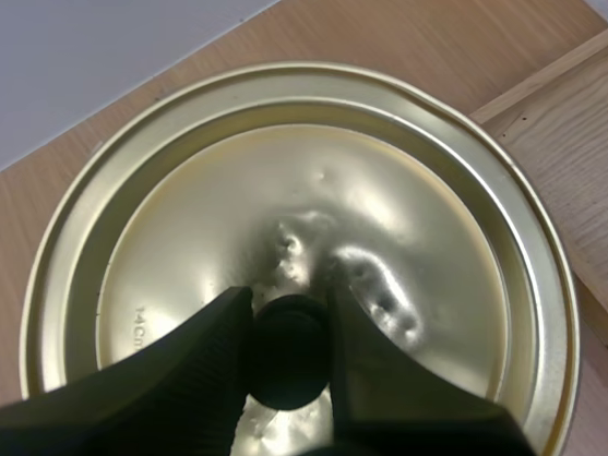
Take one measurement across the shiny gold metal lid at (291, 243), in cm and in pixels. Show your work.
Physical size ≈ 16.3 cm
Edges: (55, 215), (570, 276)
Apparent size = √((570 − 55)² + (276 − 215)²) = 519 px
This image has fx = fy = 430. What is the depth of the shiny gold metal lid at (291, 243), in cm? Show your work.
Distance = focal length × physical size ÷ apparent size = 430 × 16.3 ÷ 519 = 13.5 cm
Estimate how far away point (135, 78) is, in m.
0.280
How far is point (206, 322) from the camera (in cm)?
9.8
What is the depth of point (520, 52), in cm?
25.7
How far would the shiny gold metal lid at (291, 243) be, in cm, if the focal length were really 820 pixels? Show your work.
Distance = focal length × physical size ÷ apparent size = 820 × 16.3 ÷ 519 = 25.8 cm
